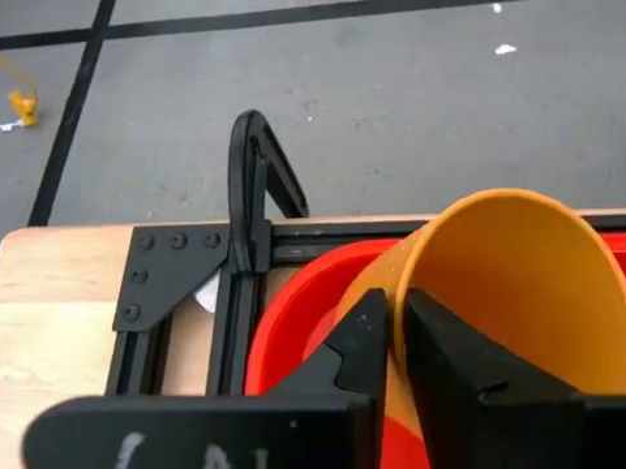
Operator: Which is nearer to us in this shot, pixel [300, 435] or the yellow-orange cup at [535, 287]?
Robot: pixel [300, 435]
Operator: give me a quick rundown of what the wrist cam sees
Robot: The black gripper is at the bottom of the view, holding a yellow-orange cup by its rim, with something red and round-edged beneath it. Behind that is a light wooden tabletop with a black metal frame, a bolted corner plate and a black handle. Beyond the table is a grey floor with black lines and a small yellow item off to the left.
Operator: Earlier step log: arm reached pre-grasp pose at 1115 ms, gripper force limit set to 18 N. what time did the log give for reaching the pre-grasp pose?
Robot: 1115 ms
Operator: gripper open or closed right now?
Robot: Closed on the cup's rim
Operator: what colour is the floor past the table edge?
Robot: The floor is grey, with black lines across it.
